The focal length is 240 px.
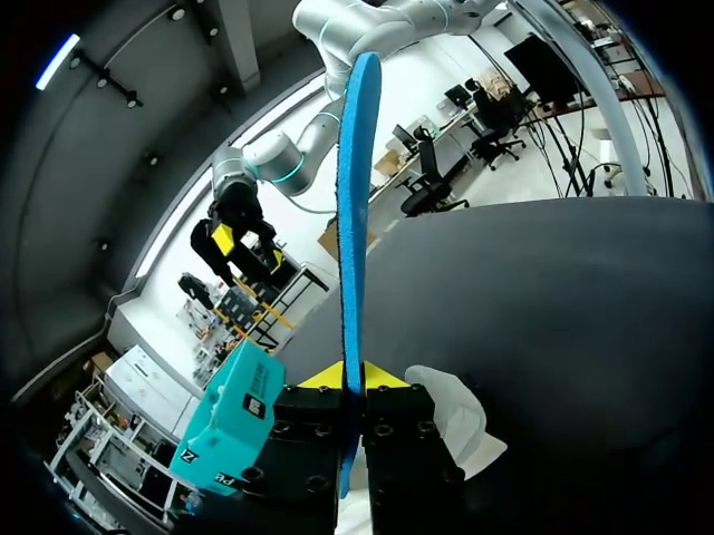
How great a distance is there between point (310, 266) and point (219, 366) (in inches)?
74.41

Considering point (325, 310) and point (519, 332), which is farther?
point (325, 310)

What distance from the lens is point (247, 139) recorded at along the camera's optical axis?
254.3 cm

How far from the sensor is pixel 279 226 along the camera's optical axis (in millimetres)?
2993

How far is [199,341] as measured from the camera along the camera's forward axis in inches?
115.43

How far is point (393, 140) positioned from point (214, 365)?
13.591 ft

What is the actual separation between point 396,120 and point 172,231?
3738mm

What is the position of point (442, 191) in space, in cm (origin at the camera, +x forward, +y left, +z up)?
(218.7, -89.2, 84.0)

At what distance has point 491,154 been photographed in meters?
2.529

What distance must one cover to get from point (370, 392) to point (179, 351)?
4.111 metres

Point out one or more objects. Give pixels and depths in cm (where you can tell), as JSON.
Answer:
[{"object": "insole", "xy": [355, 201], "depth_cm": 7.4}, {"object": "shoe", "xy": [452, 411]}]

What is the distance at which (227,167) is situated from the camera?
0.399 metres

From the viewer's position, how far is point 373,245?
970 mm

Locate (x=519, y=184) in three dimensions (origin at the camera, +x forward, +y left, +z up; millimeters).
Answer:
(1778, -1613, 873)

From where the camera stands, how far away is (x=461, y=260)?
16.22 inches

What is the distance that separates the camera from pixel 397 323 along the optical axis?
0.430 m

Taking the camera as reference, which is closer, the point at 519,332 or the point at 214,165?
the point at 519,332

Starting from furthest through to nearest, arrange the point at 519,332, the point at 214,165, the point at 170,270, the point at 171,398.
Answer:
the point at 170,270
the point at 171,398
the point at 214,165
the point at 519,332
